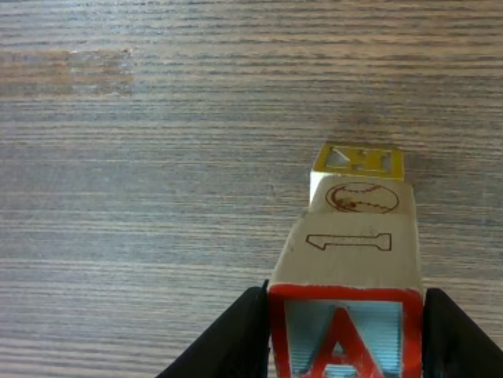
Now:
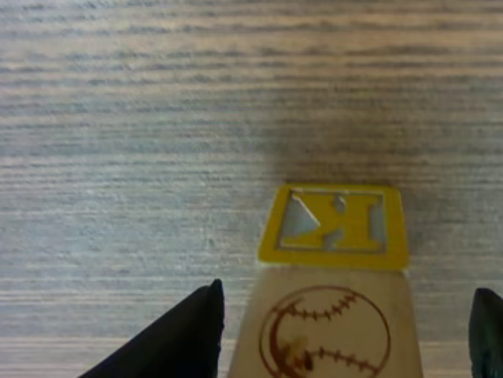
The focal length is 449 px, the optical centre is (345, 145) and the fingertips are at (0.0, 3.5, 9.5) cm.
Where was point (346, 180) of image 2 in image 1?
[365, 143]
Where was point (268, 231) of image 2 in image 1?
[317, 161]
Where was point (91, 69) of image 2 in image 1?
[212, 65]
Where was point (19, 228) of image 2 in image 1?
[144, 173]
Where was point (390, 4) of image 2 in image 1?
[394, 30]
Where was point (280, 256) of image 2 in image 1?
[327, 170]
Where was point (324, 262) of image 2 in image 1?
[349, 172]
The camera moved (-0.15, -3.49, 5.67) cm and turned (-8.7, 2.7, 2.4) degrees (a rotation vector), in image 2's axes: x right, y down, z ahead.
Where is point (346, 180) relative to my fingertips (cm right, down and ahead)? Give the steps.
In image 1: (365, 143)
Lens distortion: small
With the camera's turn undone = (365, 143) rotated by (8.7, -2.7, -2.4) degrees = (342, 74)
Parallax in y = 74 − 180 = -106 px
Pixels from centre = 74 − 145 = -71 px
Depth = (focal length × move down − pixels from centre × move ahead) ÷ parallax = (449 × (-3.49) − (-71) × 5.67) ÷ (-106) = (-1567.01 − (-402.57)) ÷ (-106) = -1164.44 ÷ (-106) = 11.0 cm
Right of the camera = (x − centre x) × depth ÷ focal length = (346 − 345) × 11.0 ÷ 449 = 0.0 cm
Down from the camera = (y − centre y) × depth ÷ focal length = (180 − 145) × 11.0 ÷ 449 = 0.9 cm
From the fingertips = (right, down, depth) − fingertips = (0.0, 0.9, 11.0) − (0.0, 3.5, 9.5) = (0.0, -2.6, 1.5) cm
Would the fingertips close on that exact spot? no
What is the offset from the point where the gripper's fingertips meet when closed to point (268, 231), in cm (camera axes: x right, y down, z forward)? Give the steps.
In image 1: (317, 161)
Lens distortion: small
With the camera's turn undone = (317, 161) rotated by (8.7, -2.7, -2.4) degrees = (295, 94)
Parallax in y = 94 − 231 = -137 px
Pixels from centre = 94 − 145 = -51 px
Depth = (focal length × move down − pixels from centre × move ahead) ÷ parallax = (449 × (-3.49) − (-51) × 5.67) ÷ (-137) = (-1567.01 − (-289.17)) ÷ (-137) = -1277.84 ÷ (-137) = 9.3 cm
Right of the camera = (x − centre x) × depth ÷ focal length = (268 − 345) × 9.3 ÷ 449 = -1.6 cm
Down from the camera = (y − centre y) × depth ÷ focal length = (231 − 145) × 9.3 ÷ 449 = 1.8 cm
From the fingertips = (right, down, depth) − fingertips = (-1.6, 1.8, 9.3) − (0.0, 3.5, 9.5) = (-1.6, -1.7, -0.2) cm
Would the fingertips close on that exact spot? maybe
